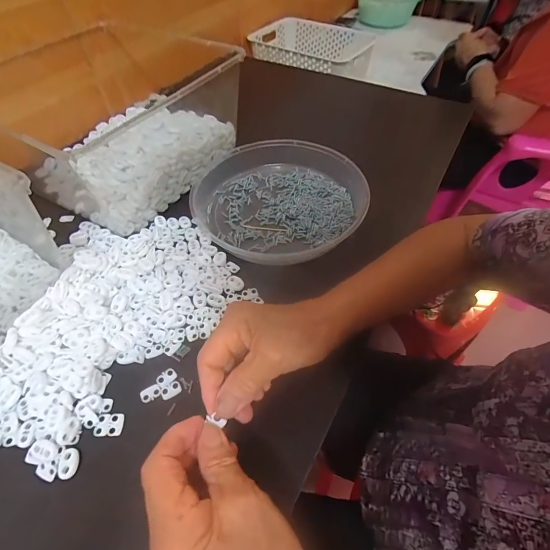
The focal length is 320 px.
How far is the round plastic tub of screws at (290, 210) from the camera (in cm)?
44.4
